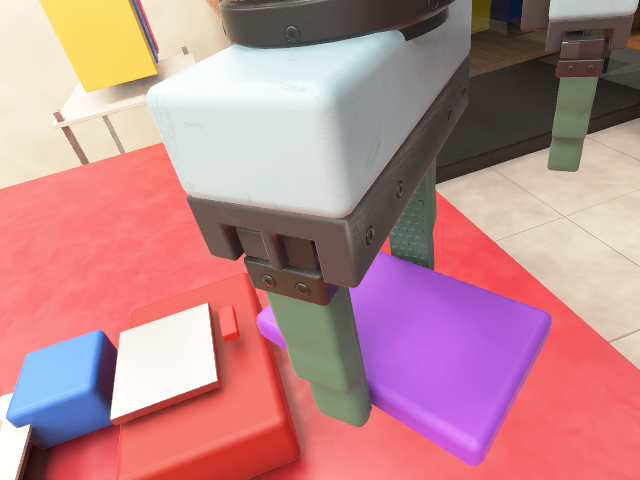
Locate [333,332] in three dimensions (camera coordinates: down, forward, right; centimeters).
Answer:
(2.7, 12.2, 0.4)

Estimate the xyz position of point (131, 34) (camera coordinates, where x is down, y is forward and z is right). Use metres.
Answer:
(-0.655, 1.359, -0.601)

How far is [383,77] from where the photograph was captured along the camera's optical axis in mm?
91

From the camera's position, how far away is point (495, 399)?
0.15 metres

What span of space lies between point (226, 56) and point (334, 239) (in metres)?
0.05

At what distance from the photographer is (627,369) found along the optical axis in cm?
41.8

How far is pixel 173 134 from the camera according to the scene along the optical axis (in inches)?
3.75

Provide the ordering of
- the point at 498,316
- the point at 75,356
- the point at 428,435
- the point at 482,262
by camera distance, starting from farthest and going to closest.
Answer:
the point at 482,262 → the point at 75,356 → the point at 498,316 → the point at 428,435

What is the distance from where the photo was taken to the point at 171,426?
1.243 ft

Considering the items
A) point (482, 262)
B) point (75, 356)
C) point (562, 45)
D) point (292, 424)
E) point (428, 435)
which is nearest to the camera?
point (428, 435)

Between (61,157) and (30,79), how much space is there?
50.1cm

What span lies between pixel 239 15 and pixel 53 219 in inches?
38.10

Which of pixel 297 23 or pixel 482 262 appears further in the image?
pixel 482 262

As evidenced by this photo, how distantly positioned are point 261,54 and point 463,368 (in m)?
0.13

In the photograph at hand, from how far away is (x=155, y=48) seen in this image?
5.623 ft

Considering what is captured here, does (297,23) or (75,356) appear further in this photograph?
(75,356)

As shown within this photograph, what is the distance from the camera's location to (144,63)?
141.4 cm

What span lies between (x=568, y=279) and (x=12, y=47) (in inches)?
121.85

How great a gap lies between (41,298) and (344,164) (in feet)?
2.50

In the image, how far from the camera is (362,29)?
91 millimetres

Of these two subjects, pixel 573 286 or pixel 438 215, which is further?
pixel 573 286

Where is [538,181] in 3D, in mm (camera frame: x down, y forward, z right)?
(-294, 2142, 1098)

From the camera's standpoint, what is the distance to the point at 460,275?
1.832 feet
